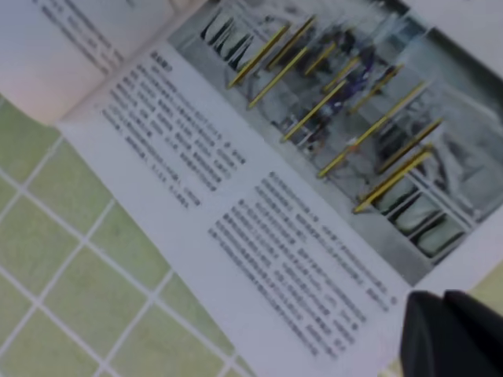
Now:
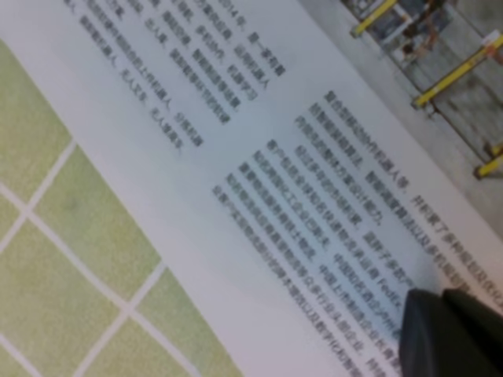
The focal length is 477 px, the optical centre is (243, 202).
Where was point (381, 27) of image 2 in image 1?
[295, 138]
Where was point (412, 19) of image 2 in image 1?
[311, 133]
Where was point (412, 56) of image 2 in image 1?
[313, 152]
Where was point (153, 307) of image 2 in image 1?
[167, 295]
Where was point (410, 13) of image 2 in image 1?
[310, 130]
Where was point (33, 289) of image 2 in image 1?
[89, 289]
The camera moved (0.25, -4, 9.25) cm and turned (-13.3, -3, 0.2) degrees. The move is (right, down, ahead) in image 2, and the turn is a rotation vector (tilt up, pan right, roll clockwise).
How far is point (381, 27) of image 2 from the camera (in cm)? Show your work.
Same point in image 1: (295, 138)
Lens distortion: small
With the camera's turn undone = (295, 138) rotated by (13.3, 3, -0.2) degrees = (324, 18)
Parallax in x = 324 − 381 = -57 px
Pixels from centre = 324 − 243 = 81 px
Depth = (focal length × move right − pixels from centre × move ahead) / parallax = (477 × 0.25 − 81 × 9.25) / (-57) = (119.25 − 749.25) / (-57) = -630 / (-57) = 11.1 cm
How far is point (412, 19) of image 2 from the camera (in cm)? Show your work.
Same point in image 1: (311, 133)
Lens distortion: small
With the camera's turn undone = (311, 133) rotated by (13.3, 3, -0.2) degrees = (342, 12)
Parallax in x = 342 − 412 = -70 px
Pixels from centre = 342 − 243 = 99 px
Depth = (focal length × move right − pixels from centre × move ahead) / parallax = (477 × 0.25 − 99 × 9.25) / (-70) = (119.25 − 915.75) / (-70) = -796.5 / (-70) = 11.4 cm
